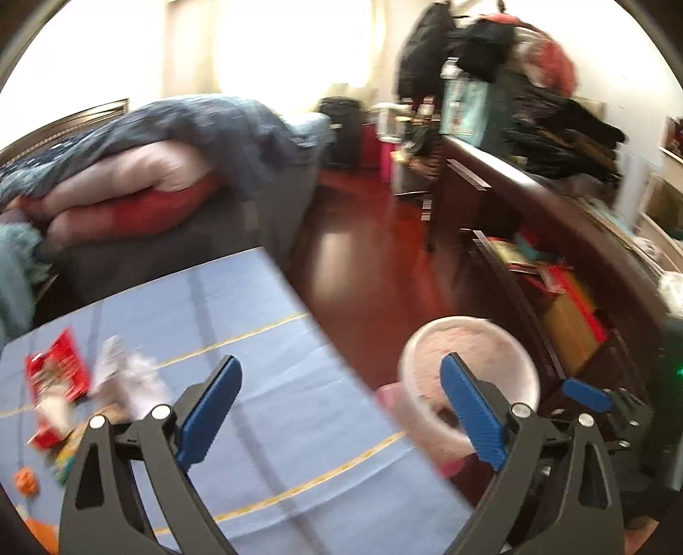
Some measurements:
What is the depth value of the spot at <521, 296>? Reply in plain English. Answer: 56.2 cm.
How far from the spot at <261, 480> is the spot at <521, 296>? Reply in plain English. Answer: Somewhere around 67.3 cm.
Depth to the spot at <261, 480>, please. Reply in plain English. Answer: Close to 14.6 cm.
